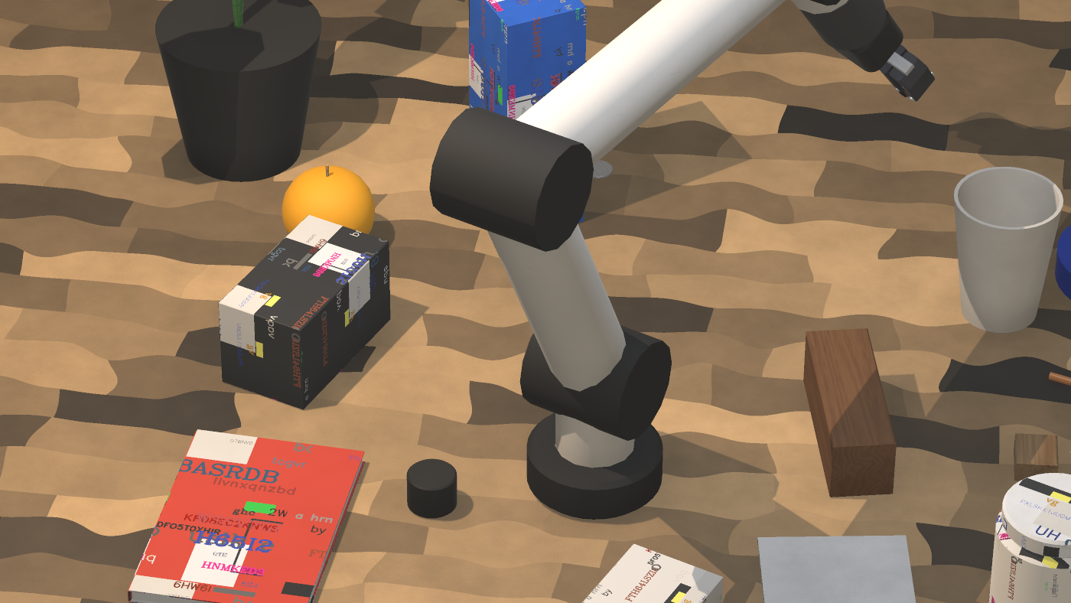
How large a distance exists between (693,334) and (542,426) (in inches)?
7.93

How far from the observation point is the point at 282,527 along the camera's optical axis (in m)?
3.108

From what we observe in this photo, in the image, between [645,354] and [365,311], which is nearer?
[645,354]

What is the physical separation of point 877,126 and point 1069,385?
37.3 cm

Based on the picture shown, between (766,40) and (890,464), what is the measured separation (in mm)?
617

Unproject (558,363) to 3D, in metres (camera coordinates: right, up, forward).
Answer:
(0.016, -0.045, 3.051)

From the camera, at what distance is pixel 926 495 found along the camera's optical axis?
3.158m

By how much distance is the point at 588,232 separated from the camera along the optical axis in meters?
3.424

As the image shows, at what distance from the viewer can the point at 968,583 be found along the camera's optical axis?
10.099 feet

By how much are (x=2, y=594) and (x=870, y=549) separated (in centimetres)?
62.7

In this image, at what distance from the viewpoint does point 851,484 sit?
3.149 meters

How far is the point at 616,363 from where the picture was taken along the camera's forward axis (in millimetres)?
3065

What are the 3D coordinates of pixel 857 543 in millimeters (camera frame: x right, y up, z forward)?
(234, -176, 3106)

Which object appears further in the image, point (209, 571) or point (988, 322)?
point (988, 322)

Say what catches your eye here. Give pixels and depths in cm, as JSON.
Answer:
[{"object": "cylinder", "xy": [431, 488], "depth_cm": 311.7}, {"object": "cup", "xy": [1004, 245], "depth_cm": 325.6}]

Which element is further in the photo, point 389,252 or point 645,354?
point 389,252

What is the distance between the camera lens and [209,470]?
3160 millimetres

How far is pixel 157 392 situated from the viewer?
3253 mm
